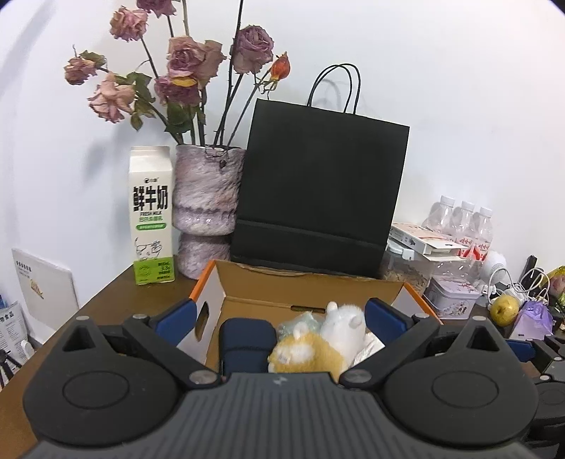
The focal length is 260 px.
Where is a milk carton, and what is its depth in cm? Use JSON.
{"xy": [150, 163], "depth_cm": 37.1}
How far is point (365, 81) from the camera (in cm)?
44.2
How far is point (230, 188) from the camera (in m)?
0.42
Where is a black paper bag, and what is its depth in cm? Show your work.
Pixel: (320, 179)
Edge pixels: (242, 178), (395, 205)
Size in the image = √((395 - 242)² + (205 - 178)²) = 155 px
Actual size ≈ 25.1 cm
Distance = focal length · actual size / size in the image = 260 · 25.1 / 155 = 42.1 cm
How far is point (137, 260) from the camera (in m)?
0.40
